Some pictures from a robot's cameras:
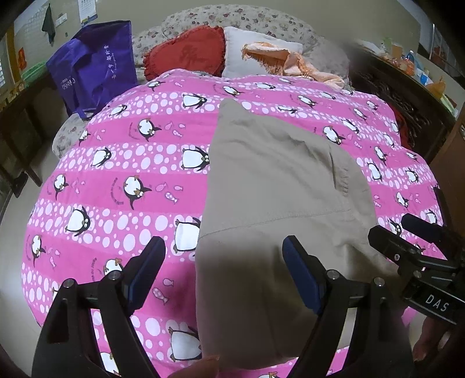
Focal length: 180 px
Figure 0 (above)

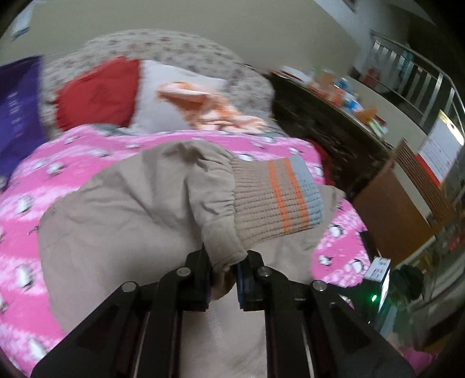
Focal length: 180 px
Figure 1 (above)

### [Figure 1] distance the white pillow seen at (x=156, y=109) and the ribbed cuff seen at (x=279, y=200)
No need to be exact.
Approx. 0.69 meters.

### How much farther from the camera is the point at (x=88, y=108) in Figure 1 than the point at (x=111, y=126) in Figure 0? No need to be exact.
0.15 meters.

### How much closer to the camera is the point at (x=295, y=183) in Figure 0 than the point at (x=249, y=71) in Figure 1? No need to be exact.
0.71 meters.

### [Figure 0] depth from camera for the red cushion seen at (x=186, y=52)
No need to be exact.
Approx. 0.63 meters.

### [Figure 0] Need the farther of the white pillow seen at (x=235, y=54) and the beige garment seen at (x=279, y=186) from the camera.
The white pillow.

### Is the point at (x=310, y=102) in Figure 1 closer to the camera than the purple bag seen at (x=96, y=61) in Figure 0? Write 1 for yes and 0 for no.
0

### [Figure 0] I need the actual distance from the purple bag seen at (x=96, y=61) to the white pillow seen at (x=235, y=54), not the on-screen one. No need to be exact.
Approx. 0.58 meters.

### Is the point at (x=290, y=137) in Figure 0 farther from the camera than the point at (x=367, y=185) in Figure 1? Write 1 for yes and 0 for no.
0

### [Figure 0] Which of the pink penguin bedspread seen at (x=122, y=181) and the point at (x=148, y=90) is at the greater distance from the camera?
The point at (x=148, y=90).

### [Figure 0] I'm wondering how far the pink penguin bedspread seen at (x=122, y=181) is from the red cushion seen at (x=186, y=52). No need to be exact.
Approx. 0.71 meters.

